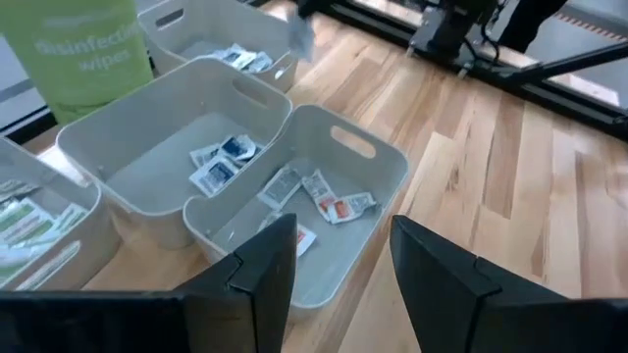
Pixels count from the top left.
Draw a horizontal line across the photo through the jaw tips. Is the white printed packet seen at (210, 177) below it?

No.

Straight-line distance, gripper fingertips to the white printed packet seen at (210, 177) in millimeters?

Approx. 272 mm.

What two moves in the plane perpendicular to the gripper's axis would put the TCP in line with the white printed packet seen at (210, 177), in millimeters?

Left by 128 mm; down by 63 mm.

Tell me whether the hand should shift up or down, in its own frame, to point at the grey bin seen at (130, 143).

Down.

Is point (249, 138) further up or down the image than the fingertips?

Up.

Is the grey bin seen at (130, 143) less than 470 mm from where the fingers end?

Yes.

